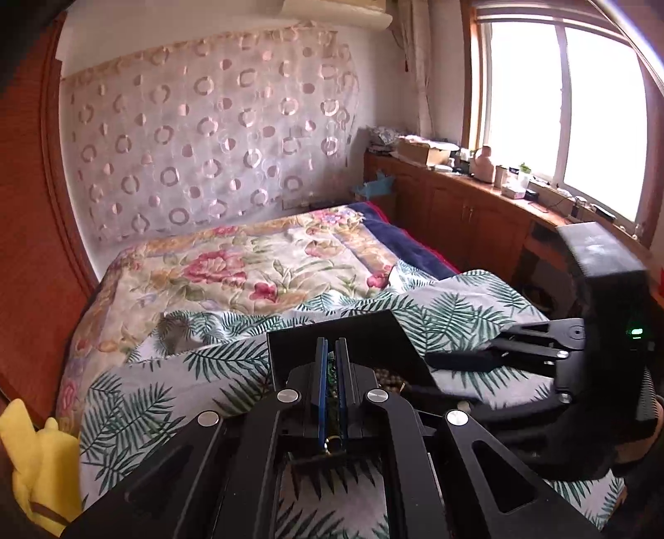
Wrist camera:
- deeper of the spot at 318,461 and the spot at 477,96: the spot at 477,96
- the spot at 158,125 depth estimate: 4.0 feet
- the spot at 321,187 range from camera: 6.7 feet
